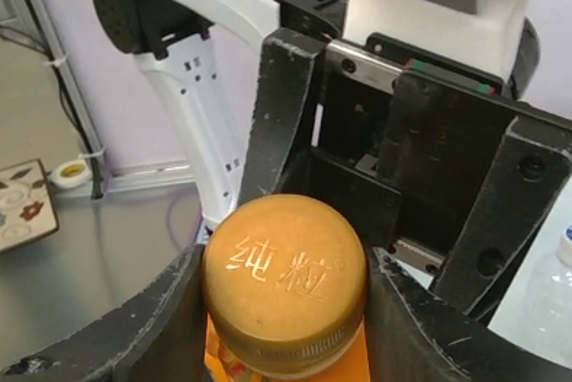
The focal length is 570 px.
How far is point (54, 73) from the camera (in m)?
0.79
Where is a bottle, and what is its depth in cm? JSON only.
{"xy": [283, 265], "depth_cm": 12.7}
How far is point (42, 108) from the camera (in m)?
1.11
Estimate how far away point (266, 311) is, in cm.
12.3
